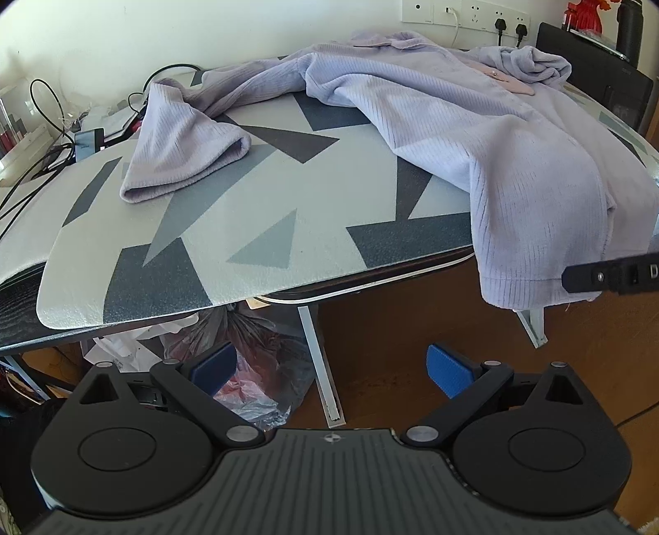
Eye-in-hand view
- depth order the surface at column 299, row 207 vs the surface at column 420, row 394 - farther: the surface at column 420, row 394
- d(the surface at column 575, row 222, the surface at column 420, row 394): 77.9 centimeters
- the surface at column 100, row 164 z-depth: 31.0 centimeters
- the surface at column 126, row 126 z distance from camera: 43.1 centimeters
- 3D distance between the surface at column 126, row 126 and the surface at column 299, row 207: 46.3 centimeters
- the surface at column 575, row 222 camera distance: 16.7 centimeters
